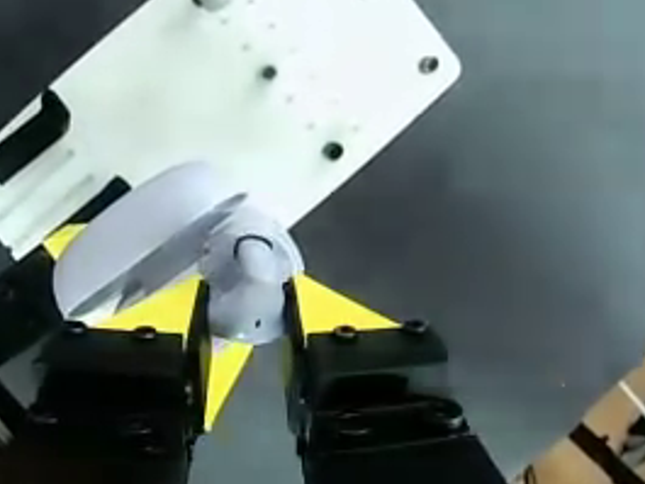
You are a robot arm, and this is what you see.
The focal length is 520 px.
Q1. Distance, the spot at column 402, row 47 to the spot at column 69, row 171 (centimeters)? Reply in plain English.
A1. 21.8 cm

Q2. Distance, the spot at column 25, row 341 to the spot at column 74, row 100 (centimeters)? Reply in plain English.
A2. 19.7 cm

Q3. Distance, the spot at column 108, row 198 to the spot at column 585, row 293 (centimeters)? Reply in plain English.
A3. 35.6 cm

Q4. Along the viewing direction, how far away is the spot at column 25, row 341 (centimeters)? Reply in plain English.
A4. Looks like 12.2 cm.

